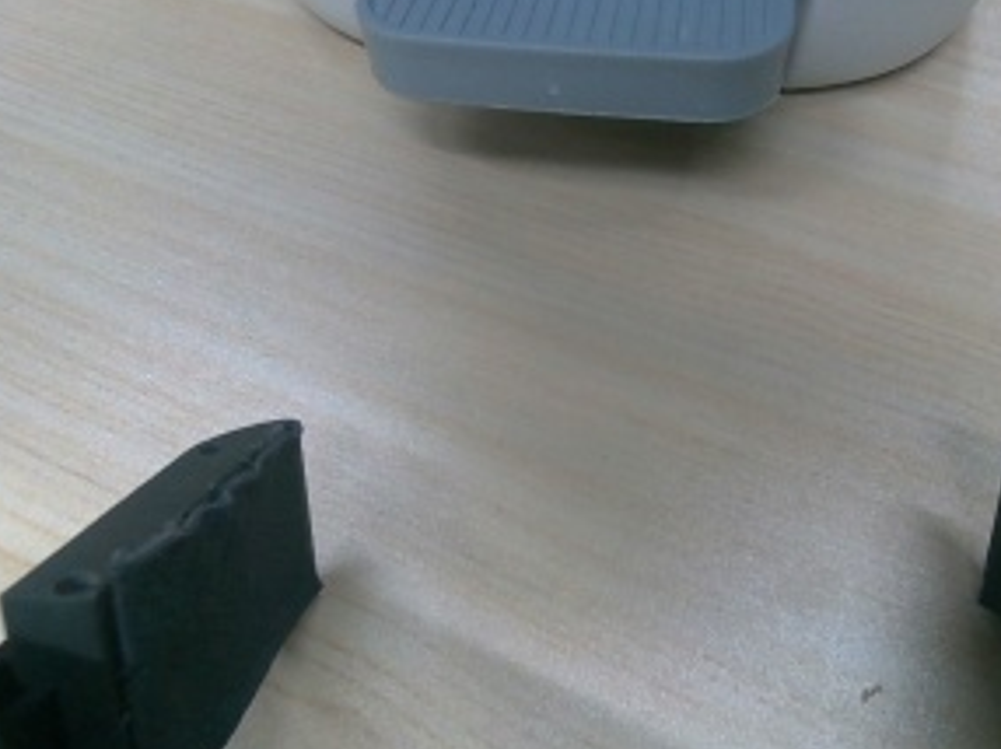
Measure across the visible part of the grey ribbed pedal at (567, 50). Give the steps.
True span ≈ 6.3 cm
Edge pixels: (369, 50), (785, 50)
Span in the image = 785 − 369 = 416 px
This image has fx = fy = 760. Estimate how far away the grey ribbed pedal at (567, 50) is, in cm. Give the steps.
Distance from the camera = focal length × true span ÷ span in the image = 760 × 6.3 ÷ 416 = 11.5 cm
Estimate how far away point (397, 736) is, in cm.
9.1
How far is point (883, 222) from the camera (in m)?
0.13
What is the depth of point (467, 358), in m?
0.12
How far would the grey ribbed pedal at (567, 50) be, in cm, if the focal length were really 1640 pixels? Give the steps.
Distance from the camera = focal length × true span ÷ span in the image = 1640 × 6.3 ÷ 416 = 24.8 cm
